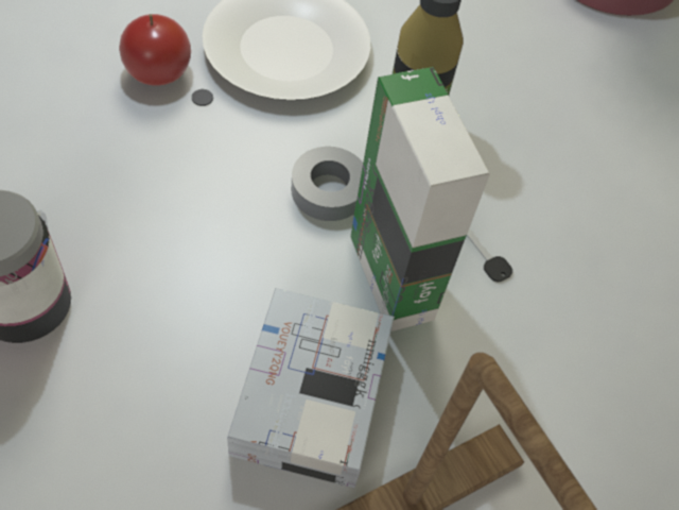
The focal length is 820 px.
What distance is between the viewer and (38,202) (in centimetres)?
63.7

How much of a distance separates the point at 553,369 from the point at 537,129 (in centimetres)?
23.4

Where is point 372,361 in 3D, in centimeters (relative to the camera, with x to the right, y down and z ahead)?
(2.2, 7.1, 54.7)

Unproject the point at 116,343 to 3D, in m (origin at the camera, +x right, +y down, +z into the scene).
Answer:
(-0.158, 0.062, 0.578)

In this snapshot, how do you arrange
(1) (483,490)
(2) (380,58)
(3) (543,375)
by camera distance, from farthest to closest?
(2) (380,58) > (3) (543,375) > (1) (483,490)

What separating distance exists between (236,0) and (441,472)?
1.540 ft

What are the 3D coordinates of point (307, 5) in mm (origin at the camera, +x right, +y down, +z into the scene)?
(-30, -234, 772)

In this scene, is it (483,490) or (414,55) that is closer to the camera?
(483,490)

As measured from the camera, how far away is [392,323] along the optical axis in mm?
565

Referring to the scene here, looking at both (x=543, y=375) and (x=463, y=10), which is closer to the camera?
(x=543, y=375)

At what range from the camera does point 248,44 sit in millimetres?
746

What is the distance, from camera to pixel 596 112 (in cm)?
74.2

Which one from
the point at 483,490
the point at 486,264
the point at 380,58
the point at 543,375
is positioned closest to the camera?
the point at 483,490

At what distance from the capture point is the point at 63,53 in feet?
2.380

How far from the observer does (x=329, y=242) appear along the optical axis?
640 mm

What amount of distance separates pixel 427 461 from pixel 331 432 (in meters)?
0.081

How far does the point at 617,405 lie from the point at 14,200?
43.3cm

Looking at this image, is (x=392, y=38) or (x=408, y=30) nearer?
(x=408, y=30)

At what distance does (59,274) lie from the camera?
55.2 centimetres

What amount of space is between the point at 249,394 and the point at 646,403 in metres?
0.285

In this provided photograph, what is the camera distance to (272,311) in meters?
0.561

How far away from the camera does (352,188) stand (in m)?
0.647

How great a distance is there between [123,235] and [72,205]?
0.163ft
